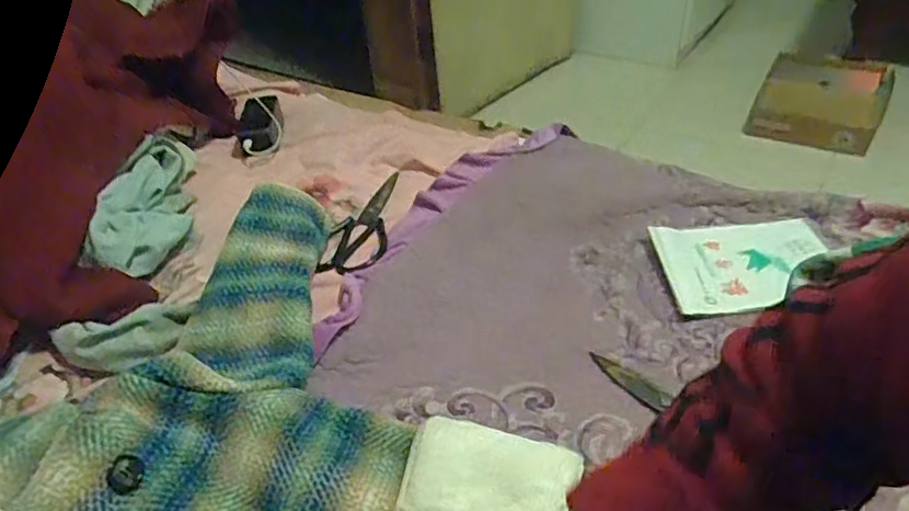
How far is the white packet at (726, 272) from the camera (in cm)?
71.2
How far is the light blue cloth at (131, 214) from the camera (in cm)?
84.3
